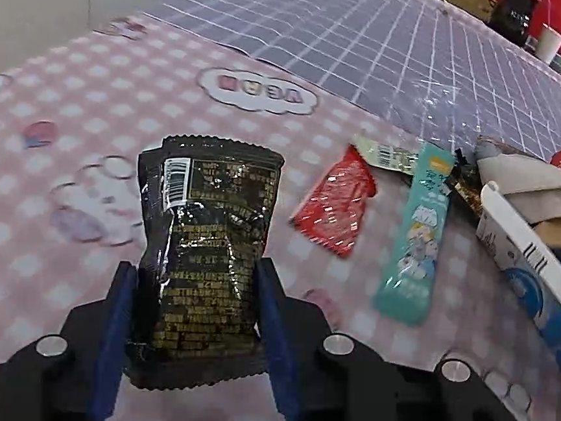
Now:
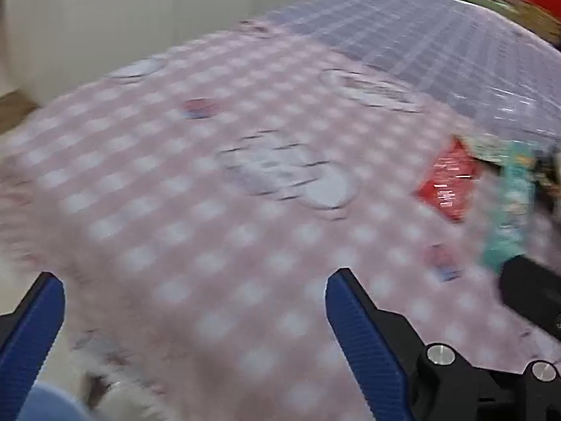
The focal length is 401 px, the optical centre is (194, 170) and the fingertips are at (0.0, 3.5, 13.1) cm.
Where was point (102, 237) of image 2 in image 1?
out of view
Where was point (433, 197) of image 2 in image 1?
[315, 226]
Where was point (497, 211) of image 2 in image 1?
[400, 238]
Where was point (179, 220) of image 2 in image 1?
out of view
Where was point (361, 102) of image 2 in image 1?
[238, 108]
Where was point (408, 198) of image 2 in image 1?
[282, 229]
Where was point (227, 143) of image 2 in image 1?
[64, 176]
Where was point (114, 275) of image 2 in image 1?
out of view
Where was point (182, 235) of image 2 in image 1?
out of view
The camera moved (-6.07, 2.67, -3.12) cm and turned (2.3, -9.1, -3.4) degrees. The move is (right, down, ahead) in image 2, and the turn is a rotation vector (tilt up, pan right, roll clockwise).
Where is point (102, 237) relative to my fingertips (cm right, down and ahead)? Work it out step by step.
Match in image 1: out of view, so can't triangulate
Estimated depth: about 19.3 cm
Right of the camera: about -4.6 cm
Down from the camera: about 3.3 cm
Offset = (right, down, depth) - fingertips = (-4.6, 3.3, 19.3) - (0.0, 3.5, 13.1) = (-4.6, -0.2, 6.2) cm
Is that point where the fingertips would close? no
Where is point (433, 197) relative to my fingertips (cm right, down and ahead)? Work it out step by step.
Match in image 1: (315, 226)
Lens distortion: large, but it mostly cancels out here
Corrected for the turn = (315, 226) rotated by (-2.3, 9.1, 3.4) degrees = (385, 256)
Disparity in y = 256 - 197 = 59 px
Pixels from centre = 256 - 170 = 86 px
Depth = (focal length * move down - pixels from centre * move ahead) / disparity = (401 * 2.67 - 86 * (-3.12)) / 59 = (1070.67 - (-268.32)) / 59 = 1338.99 / 59 = 22.7 cm
Right of the camera: about 15.5 cm
Down from the camera: about 1.8 cm
Offset = (right, down, depth) - fingertips = (15.5, 1.8, 22.7) - (0.0, 3.5, 13.1) = (15.5, -1.7, 9.6) cm
Is that point where the fingertips would close? no
